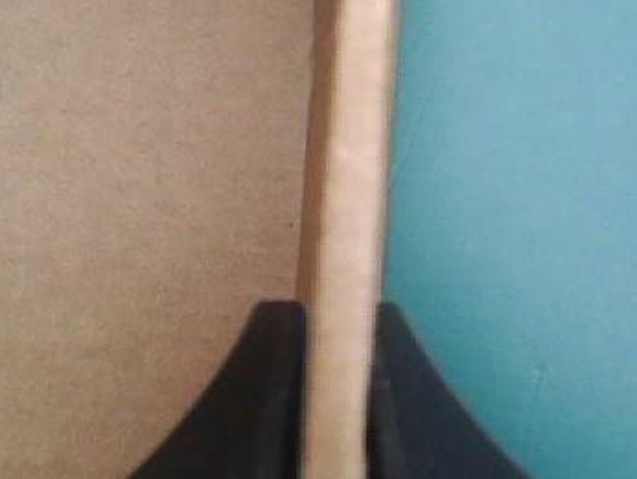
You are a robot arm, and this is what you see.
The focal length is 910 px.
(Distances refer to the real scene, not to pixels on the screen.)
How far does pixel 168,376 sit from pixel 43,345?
It's about 2.3 cm.
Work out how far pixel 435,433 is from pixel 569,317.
Best guess: 9.4 cm.
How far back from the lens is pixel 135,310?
It's 16.8 cm away.
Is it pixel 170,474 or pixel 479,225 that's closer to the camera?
Pixel 170,474 sits closer.
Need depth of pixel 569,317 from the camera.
Roughly 17.5 cm from the viewpoint.
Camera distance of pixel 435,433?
I'd estimate 8.9 cm.
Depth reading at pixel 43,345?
Approximately 16.8 cm.
